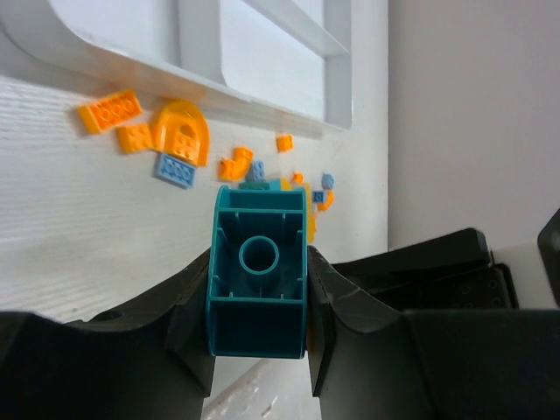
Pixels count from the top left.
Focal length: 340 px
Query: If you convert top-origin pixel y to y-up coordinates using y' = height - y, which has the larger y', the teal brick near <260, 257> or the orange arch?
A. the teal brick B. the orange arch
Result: B
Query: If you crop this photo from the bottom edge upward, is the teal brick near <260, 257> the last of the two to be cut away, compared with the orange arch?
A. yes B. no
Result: B
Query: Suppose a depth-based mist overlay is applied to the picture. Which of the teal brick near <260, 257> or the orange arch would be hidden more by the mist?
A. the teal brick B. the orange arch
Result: B
